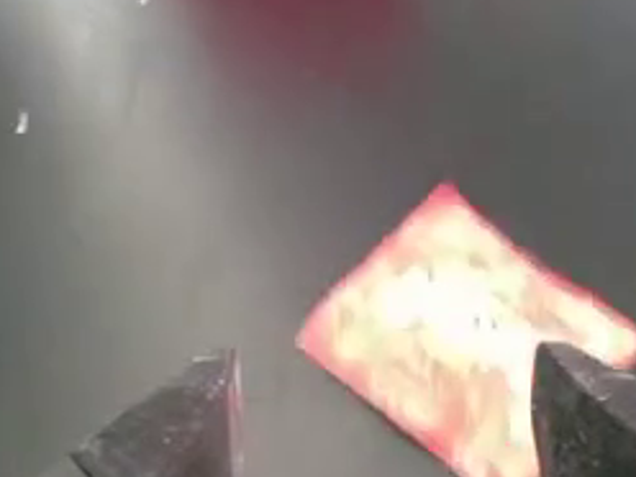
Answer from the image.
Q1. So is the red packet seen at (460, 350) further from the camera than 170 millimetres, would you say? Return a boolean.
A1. true

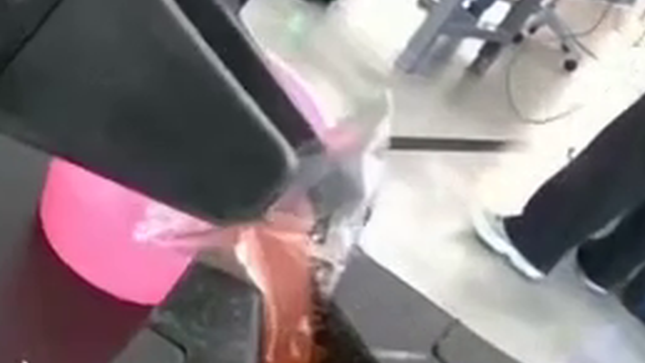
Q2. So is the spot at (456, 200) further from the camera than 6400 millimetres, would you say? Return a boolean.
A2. false

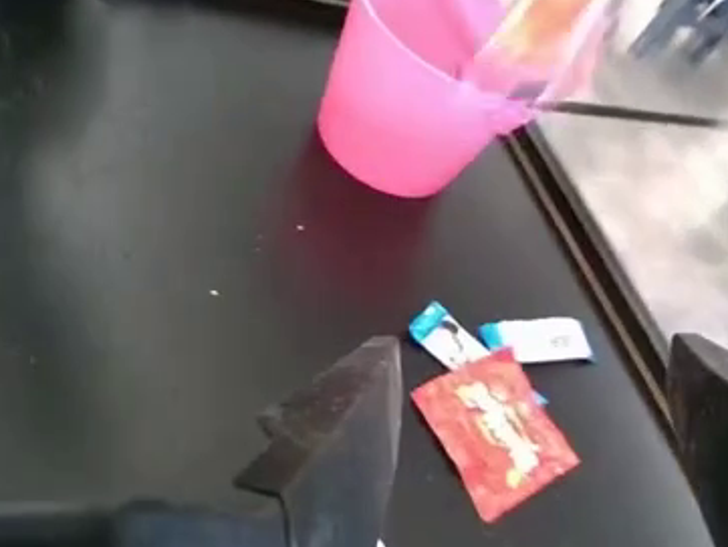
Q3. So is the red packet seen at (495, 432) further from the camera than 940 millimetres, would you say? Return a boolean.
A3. false

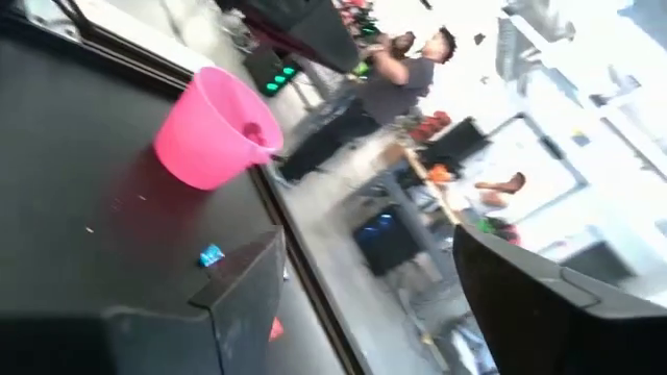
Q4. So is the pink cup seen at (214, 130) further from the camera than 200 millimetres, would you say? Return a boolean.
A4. true

